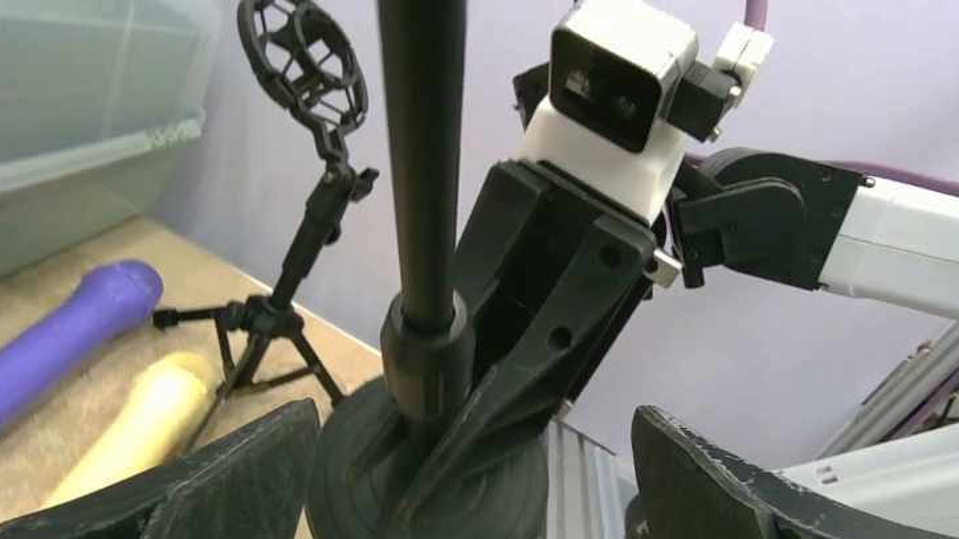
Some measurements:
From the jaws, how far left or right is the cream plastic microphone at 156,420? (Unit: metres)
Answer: I'd say 0.193 metres left.
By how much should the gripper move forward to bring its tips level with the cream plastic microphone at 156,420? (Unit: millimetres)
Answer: Something like 96 millimetres.
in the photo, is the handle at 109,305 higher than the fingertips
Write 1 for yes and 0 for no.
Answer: 1.
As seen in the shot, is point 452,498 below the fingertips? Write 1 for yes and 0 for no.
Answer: 1.
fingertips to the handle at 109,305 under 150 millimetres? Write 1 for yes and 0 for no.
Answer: 0
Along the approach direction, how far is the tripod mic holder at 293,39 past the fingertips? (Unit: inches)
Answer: About 10.5 inches, forward only.
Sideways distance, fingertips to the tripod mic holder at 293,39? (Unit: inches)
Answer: Approximately 4.5 inches left.
